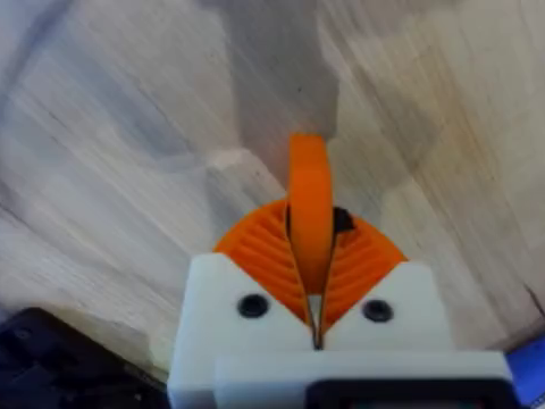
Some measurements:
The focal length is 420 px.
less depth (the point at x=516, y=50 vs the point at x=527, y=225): point at x=516, y=50
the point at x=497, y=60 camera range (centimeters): 22.2
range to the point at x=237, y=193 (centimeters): 25.2
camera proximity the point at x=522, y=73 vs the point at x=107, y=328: point at x=522, y=73
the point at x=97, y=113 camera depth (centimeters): 22.1
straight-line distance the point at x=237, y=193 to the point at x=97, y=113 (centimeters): 8.6
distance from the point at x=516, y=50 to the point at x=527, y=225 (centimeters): 13.0
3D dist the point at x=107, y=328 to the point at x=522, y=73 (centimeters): 31.3
